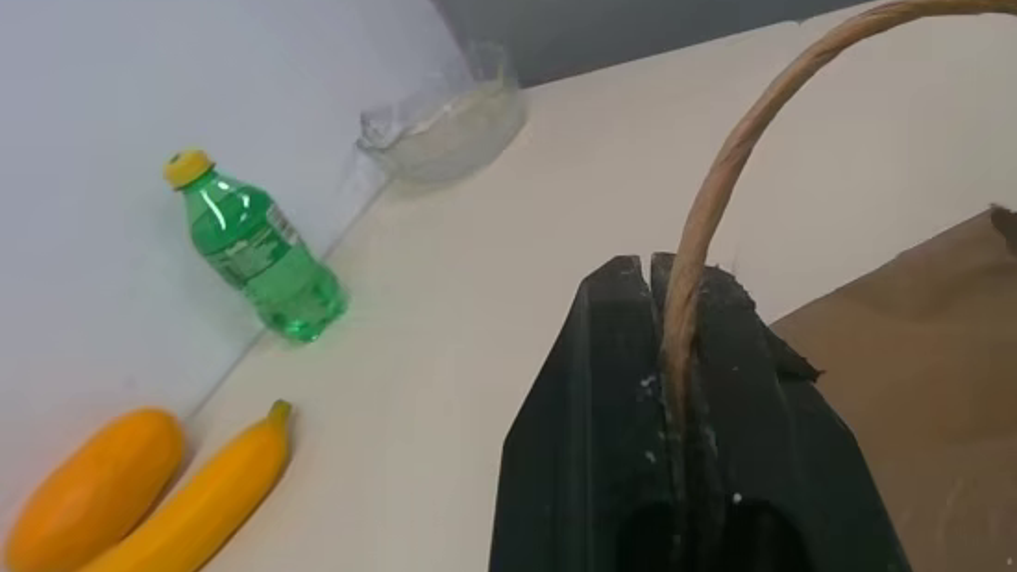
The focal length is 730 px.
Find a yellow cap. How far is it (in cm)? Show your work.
Pixel: (187, 167)
Edges: (167, 180), (202, 154)
Apparent size = √((202 − 167)² + (180 − 154)²) = 44 px
True size ≈ 2.9 cm
Distance from the camera = focal length × true size ÷ apparent size = 730 × 2.9 ÷ 44 = 48.1 cm
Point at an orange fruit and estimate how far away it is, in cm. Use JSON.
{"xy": [85, 497], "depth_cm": 43.4}
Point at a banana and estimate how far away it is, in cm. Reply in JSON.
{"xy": [167, 541], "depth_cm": 39.6}
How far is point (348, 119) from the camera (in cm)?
70.4
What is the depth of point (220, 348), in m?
0.569
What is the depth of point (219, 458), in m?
0.425
